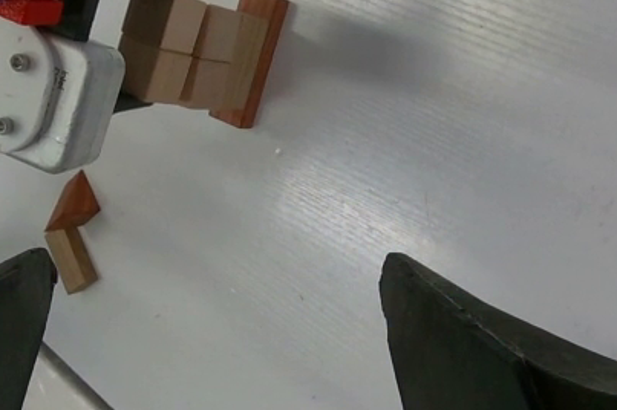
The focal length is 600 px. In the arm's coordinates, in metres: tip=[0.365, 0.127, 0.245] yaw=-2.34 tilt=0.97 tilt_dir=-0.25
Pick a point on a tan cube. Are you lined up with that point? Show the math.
Tan cube: at (164, 20)
Going straight down, the gripper lands at: (474, 197)
Gap right in the picture ≈ -0.129 m
Gap up in the picture ≈ 0.094 m
Picture right, in the arm's axes = (cos(yaw), sin(yaw)) = (cos(-2.34), sin(-2.34)) = (-0.696, -0.718)
Picture up, in the arm's axes = (-sin(yaw), cos(yaw)) = (0.718, -0.696)
Move = gap right × picture right + gap up × picture up = -0.129 × (-0.696, -0.718) + 0.094 × (0.718, -0.696) = (0.157, 0.027) m
Goal = tip + move = (0.365, 0.127) + (0.157, 0.027) = (0.522, 0.154) m
Distance to move = √(0.157² + 0.027²) = 0.159 m
Lined up (within 0.02 m)? 0.159 ≥ 0.02, so no
